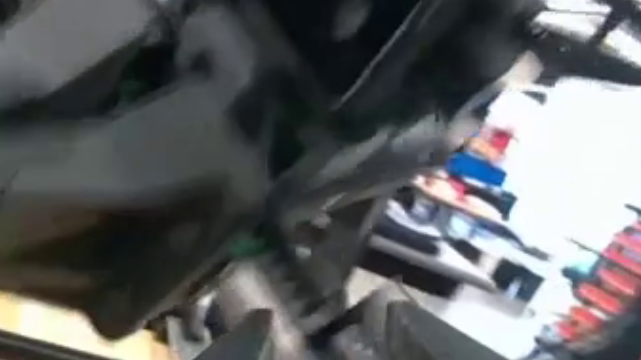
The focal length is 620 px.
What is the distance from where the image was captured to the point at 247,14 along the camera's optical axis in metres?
0.139

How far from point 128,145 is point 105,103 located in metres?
0.014

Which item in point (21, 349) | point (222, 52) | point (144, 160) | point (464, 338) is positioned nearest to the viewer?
point (464, 338)

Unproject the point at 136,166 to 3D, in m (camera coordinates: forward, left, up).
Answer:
(0.112, 0.034, 0.002)

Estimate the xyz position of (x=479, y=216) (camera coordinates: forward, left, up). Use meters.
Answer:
(4.635, -1.155, -0.273)

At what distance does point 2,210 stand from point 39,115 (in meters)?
0.019

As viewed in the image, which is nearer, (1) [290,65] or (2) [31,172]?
(2) [31,172]

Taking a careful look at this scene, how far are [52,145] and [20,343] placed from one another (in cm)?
50.0

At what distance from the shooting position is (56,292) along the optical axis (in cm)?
12.3

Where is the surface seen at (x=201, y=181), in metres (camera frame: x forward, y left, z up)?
(0.118, 0.023, 0.000)

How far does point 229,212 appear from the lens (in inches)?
4.82

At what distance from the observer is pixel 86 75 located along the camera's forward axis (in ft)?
0.387

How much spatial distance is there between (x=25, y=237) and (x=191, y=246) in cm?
3.1

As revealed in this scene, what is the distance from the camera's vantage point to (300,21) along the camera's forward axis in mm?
133

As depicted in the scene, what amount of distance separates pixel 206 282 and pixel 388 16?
6.4 cm

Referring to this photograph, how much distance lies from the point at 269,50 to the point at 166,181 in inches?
1.58

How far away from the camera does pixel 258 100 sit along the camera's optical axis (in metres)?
0.133

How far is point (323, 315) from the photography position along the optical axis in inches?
5.15

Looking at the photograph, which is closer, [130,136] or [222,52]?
[130,136]

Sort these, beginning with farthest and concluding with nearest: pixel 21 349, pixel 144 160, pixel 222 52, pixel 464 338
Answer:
pixel 21 349, pixel 222 52, pixel 144 160, pixel 464 338

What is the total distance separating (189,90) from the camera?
0.127 m

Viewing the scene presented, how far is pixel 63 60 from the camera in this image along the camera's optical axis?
11.5 cm

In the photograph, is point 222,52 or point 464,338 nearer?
point 464,338
